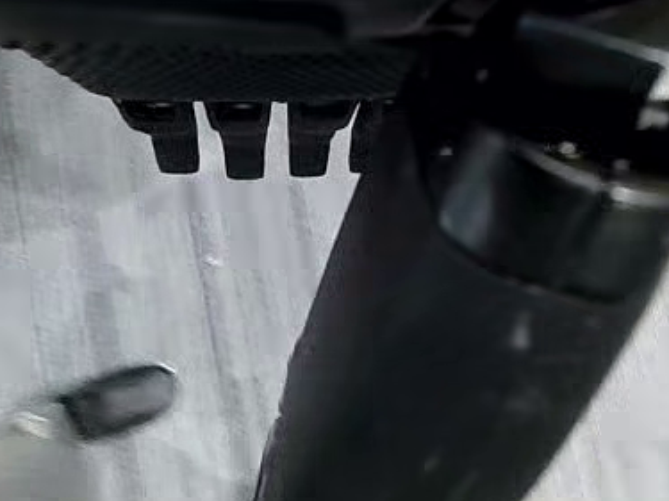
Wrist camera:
distance from camera to the point at x=644, y=491, in cm? Leave out the unit.

64.5

What depth would a depth sensor at the camera report for the point at x=175, y=423, in cm? Leave out the unit.

59.0

distance camera the point at x=136, y=480
Answer in cm. Leave out the unit.

57.6

Judging by depth only, is the point at x=459, y=382 nearer to the viewer than the point at x=209, y=464?

Yes.

What's the camera's distance to the point at x=63, y=230, in cm? Leave out the unit.

59.8

Could you estimate how far the point at x=140, y=88 is from the camera, in cm? Leave out the unit.

7.6

